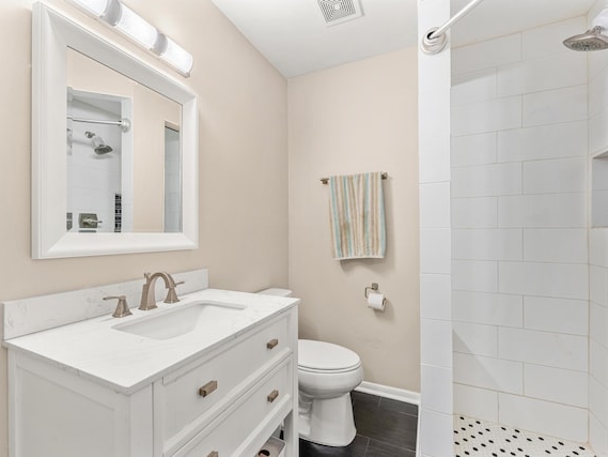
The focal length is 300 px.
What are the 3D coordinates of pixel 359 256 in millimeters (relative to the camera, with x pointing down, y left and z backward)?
(189, -377, -2052)

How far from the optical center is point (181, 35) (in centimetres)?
142

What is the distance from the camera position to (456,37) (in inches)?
72.3

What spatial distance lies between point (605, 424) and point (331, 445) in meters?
1.31

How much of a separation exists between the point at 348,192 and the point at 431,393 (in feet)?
4.11

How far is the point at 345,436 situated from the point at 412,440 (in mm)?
377

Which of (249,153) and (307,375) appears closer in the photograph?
(307,375)

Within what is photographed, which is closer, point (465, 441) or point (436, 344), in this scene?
point (436, 344)

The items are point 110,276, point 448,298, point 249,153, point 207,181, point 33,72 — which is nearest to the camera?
point 33,72

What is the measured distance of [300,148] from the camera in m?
2.33

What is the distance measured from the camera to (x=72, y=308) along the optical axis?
38.5 inches

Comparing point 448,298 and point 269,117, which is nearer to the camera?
point 448,298

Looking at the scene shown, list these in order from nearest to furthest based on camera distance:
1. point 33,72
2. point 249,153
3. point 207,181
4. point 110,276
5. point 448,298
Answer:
point 33,72 → point 110,276 → point 448,298 → point 207,181 → point 249,153

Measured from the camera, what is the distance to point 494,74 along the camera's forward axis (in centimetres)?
181

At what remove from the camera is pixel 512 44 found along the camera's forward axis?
177 cm

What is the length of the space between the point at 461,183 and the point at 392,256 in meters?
0.62

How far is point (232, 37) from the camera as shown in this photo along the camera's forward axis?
5.81 feet

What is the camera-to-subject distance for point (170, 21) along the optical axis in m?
1.36

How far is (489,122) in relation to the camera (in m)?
1.81

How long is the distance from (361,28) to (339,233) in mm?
1270

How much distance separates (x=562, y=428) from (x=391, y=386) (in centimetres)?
91

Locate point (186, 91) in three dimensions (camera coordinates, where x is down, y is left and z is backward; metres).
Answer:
(-0.64, 0.55, -1.41)

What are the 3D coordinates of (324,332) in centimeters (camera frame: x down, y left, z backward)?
(77, -15, -224)
